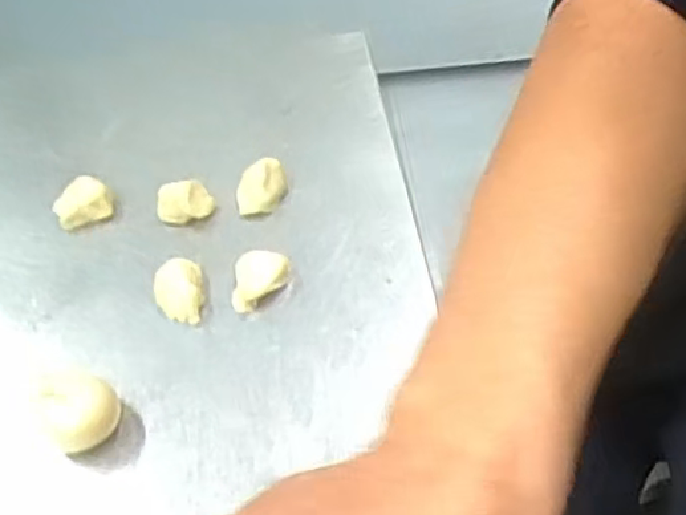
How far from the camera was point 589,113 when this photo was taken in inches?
11.73

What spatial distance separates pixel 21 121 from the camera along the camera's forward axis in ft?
1.545

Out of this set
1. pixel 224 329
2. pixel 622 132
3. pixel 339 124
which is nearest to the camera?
pixel 622 132

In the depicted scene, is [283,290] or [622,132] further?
[283,290]

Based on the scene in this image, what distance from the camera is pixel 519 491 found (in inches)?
9.01

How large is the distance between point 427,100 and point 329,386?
1601 mm

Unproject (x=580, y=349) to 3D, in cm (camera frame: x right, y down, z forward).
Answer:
(7.1, 2.7, 25.3)

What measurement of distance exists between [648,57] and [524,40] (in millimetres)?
1886

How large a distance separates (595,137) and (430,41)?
1679mm

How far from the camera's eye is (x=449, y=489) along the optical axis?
8.93 inches

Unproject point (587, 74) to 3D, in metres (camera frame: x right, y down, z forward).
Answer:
(0.087, -0.065, 0.305)

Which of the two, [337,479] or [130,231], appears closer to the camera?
[337,479]

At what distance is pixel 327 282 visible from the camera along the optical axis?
0.418 meters

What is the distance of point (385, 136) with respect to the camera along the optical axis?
47.3 centimetres

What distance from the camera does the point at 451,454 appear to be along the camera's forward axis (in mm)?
236

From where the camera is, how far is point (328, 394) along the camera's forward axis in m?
0.382

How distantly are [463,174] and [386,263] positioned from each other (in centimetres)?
138.5

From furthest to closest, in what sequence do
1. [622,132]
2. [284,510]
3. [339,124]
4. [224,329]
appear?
[339,124] → [224,329] → [622,132] → [284,510]

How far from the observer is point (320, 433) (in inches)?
14.60

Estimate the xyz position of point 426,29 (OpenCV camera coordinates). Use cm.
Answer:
(18.2, -49.4, 186.0)

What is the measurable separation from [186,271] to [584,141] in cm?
19.6

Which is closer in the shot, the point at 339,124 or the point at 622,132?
the point at 622,132

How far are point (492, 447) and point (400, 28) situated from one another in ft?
5.465
